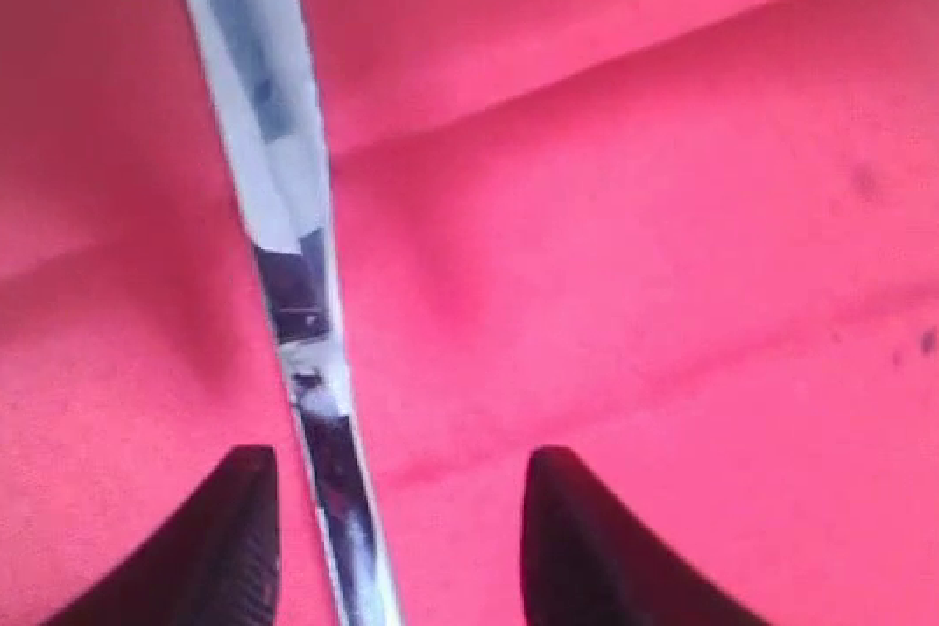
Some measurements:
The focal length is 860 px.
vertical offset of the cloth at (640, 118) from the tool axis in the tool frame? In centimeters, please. 4.6 centimeters up
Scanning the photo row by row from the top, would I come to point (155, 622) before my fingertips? no
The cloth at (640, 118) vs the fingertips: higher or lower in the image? higher
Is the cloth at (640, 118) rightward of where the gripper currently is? yes
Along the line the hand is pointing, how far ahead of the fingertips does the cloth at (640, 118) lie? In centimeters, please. 4.6 centimeters
